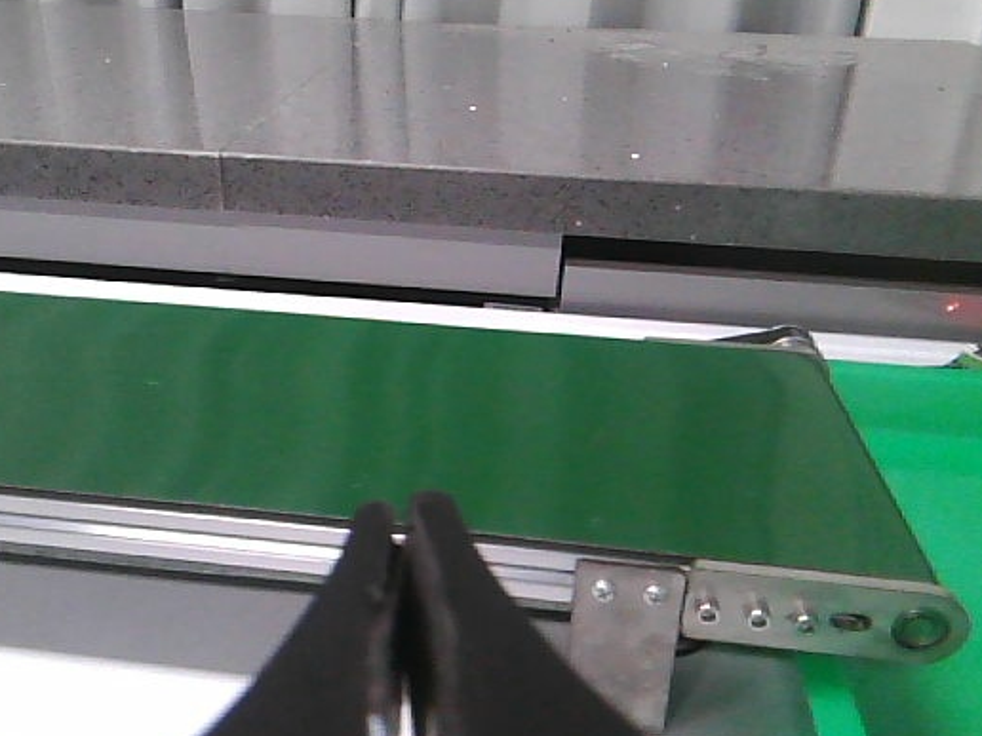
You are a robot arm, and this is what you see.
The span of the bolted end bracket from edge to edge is 26 mm.
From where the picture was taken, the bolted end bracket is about 286 mm away.
